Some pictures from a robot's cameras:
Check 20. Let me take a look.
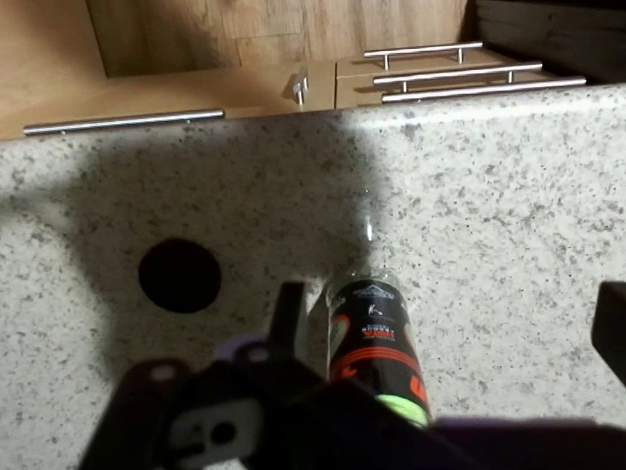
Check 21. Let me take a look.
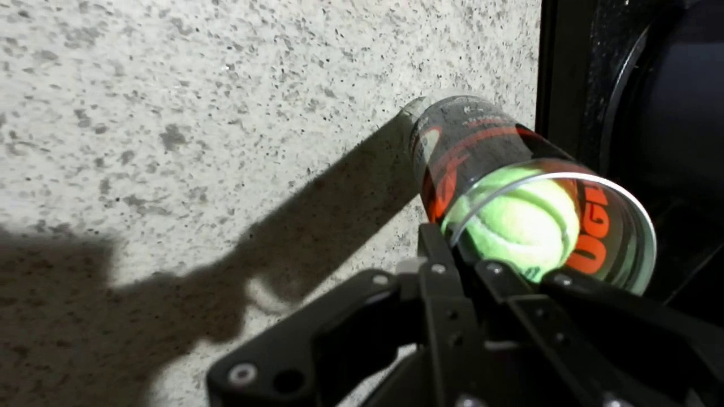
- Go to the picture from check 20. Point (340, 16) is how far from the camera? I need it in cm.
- It's 119.1 centimetres away.
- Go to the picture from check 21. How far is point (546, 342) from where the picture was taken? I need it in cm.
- About 8.8 centimetres.
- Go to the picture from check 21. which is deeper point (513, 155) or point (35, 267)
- My answer is point (35, 267).
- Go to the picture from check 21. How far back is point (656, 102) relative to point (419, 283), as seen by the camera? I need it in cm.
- Close to 31.6 centimetres.
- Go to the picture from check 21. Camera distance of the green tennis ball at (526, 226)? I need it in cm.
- The green tennis ball at (526, 226) sits about 17.9 centimetres away.
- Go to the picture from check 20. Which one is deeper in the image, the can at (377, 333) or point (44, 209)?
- Point (44, 209) lies farther out.
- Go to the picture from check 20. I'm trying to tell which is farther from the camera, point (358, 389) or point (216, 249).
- I think point (216, 249).
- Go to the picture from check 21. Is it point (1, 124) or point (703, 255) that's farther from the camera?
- Looks like point (703, 255).
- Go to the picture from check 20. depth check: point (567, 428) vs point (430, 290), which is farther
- That would be point (430, 290).
